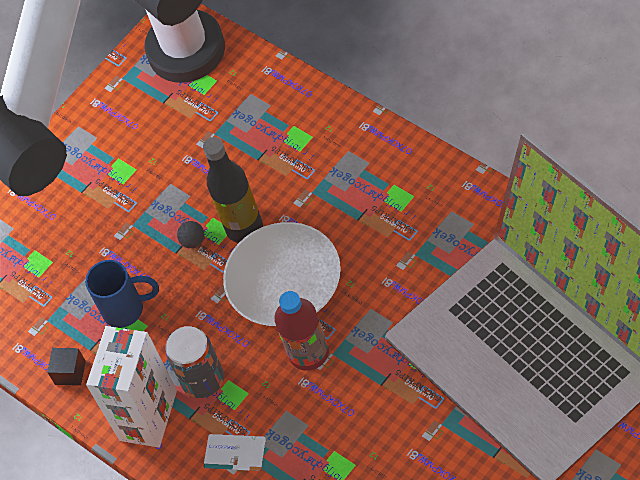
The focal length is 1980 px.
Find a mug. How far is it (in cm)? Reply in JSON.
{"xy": [117, 293], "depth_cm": 294.4}
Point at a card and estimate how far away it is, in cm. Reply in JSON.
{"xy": [234, 452], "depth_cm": 288.6}
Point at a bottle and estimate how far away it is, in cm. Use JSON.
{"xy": [301, 332], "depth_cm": 283.8}
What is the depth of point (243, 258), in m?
3.025
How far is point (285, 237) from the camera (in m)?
3.034
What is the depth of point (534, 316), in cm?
290.4
